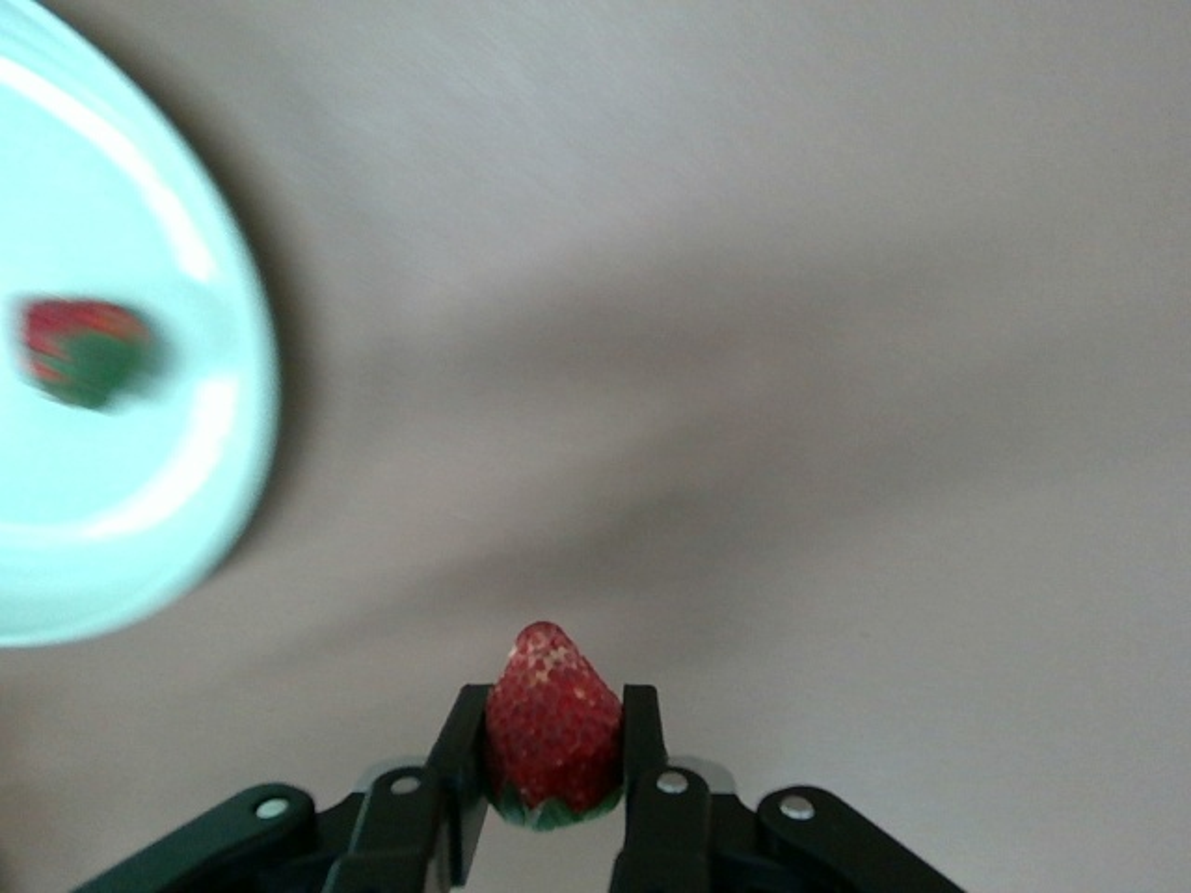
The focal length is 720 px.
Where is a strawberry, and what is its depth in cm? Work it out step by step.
Pixel: (551, 715)
Edges: (552, 624), (552, 826)
Apparent span = 826 - 624 = 202 px
Physical span ≈ 3.7 cm
Depth = focal length × physical span / apparent span = 720 × 3.7 / 202 = 13.2 cm
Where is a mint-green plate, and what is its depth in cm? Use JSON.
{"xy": [131, 497], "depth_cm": 23.2}
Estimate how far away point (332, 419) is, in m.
0.229
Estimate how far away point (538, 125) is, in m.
0.202
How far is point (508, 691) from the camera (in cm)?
14.0
